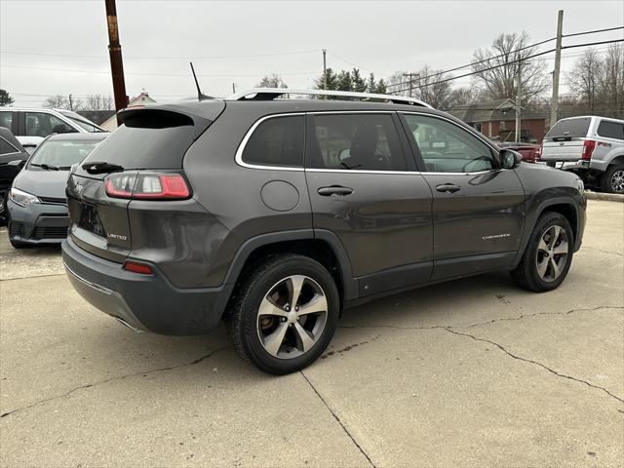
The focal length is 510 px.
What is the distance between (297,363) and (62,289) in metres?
3.04

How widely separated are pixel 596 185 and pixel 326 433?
12568mm

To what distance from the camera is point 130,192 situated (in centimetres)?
279

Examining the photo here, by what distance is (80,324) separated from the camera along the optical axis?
4.11m

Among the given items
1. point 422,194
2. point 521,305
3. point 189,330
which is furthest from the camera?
point 521,305

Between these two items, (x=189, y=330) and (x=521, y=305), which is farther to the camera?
(x=521, y=305)

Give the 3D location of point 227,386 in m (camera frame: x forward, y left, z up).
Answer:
(3.08, 0.51, -0.93)

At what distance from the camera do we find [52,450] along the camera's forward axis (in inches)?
97.3

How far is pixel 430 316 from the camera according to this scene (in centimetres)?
420

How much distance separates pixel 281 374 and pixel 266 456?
30.7 inches

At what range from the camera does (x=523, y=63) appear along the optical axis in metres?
53.0

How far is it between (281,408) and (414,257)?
150 centimetres

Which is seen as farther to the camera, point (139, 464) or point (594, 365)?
point (594, 365)

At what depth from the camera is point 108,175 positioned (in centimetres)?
298

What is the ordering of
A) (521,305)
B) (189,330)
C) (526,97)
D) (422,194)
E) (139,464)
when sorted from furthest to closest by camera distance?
(526,97)
(521,305)
(422,194)
(189,330)
(139,464)

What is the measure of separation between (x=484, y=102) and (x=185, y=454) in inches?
3060

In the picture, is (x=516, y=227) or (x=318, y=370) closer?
(x=318, y=370)

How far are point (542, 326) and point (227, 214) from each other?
105 inches

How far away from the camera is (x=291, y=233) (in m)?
3.05

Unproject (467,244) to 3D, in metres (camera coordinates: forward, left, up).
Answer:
(4.03, -1.23, -0.08)

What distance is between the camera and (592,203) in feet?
36.5

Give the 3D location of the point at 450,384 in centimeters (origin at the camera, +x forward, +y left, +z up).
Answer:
(307, -84, -91)

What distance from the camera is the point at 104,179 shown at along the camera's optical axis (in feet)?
9.84
